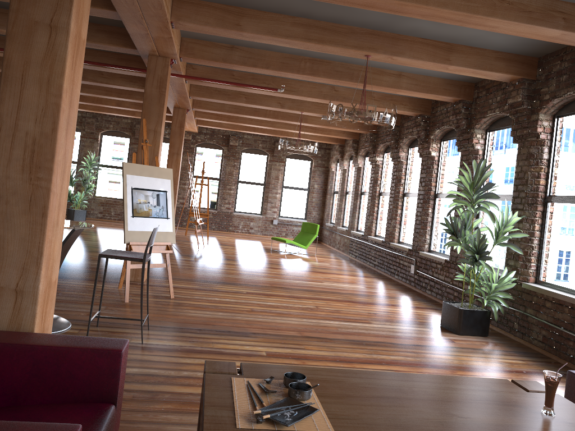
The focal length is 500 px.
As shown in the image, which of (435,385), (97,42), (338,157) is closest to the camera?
(435,385)

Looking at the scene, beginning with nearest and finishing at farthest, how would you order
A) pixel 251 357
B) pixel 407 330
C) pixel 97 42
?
1. pixel 251 357
2. pixel 407 330
3. pixel 97 42

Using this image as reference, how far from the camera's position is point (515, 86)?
20.0 feet

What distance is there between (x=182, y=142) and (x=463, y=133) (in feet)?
20.3

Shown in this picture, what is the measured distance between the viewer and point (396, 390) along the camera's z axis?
89.0 inches

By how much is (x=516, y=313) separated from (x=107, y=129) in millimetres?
13146

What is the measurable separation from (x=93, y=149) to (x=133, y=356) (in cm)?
1283

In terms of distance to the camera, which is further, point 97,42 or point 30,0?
point 97,42

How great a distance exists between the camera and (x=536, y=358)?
5150 mm

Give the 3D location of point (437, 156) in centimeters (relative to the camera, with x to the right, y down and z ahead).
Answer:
(266, -64, 880)

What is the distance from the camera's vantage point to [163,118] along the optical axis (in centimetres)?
678

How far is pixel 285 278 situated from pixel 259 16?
450cm

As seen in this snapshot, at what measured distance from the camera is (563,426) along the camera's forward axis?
2069 millimetres

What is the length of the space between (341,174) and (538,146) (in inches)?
356

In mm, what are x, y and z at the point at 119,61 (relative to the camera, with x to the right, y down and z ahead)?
(-2728, -2134, 8095)

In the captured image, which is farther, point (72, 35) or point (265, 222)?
point (265, 222)

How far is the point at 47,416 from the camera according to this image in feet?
6.73

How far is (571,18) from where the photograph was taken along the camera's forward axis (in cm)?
444

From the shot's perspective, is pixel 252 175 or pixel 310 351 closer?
pixel 310 351

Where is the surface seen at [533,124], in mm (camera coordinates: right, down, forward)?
(2943, -816, 5945)

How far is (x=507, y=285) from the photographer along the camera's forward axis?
5.88 metres

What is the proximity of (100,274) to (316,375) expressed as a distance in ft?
17.8

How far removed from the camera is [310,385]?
2078 mm
